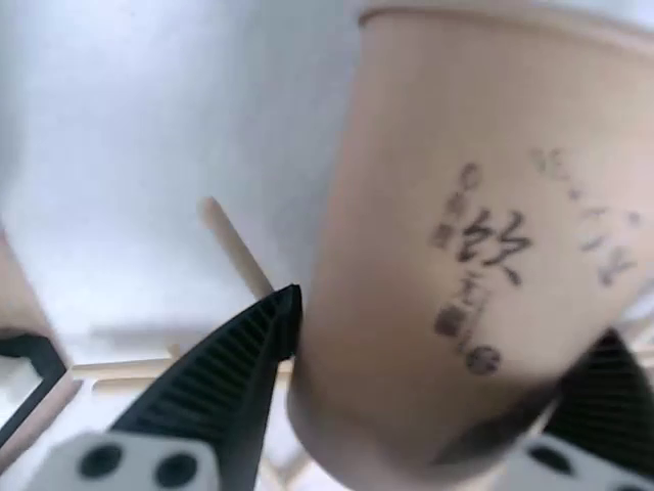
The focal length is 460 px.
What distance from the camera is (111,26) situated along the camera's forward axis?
0.365ft

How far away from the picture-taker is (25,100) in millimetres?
116

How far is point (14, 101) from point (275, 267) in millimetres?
78

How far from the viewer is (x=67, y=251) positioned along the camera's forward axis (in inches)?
5.08

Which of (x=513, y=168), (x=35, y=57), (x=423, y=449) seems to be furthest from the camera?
(x=35, y=57)

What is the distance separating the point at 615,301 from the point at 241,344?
0.07 metres

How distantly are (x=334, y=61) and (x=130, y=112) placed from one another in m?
0.05

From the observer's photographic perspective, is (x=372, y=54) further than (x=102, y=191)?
No

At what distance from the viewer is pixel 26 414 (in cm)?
14.3

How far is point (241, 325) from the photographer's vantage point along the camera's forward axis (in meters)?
0.11

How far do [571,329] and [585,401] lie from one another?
22 millimetres

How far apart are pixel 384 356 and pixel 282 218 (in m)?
0.06

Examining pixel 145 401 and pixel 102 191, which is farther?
pixel 102 191

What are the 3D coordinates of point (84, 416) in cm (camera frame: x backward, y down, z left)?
(-14.7, 5.4, 8.0)

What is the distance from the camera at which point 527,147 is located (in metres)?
0.06

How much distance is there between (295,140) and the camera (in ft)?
0.40

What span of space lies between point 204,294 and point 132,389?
0.133 feet

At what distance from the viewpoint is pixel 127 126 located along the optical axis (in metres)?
0.12

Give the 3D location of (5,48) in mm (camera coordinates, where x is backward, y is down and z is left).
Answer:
(-112, -48, 81)

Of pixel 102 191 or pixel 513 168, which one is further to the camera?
pixel 102 191

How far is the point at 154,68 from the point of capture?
0.12 m

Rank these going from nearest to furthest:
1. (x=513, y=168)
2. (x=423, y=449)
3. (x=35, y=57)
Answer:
1. (x=513, y=168)
2. (x=423, y=449)
3. (x=35, y=57)

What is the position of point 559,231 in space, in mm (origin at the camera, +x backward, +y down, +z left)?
(-63, -2, -30)
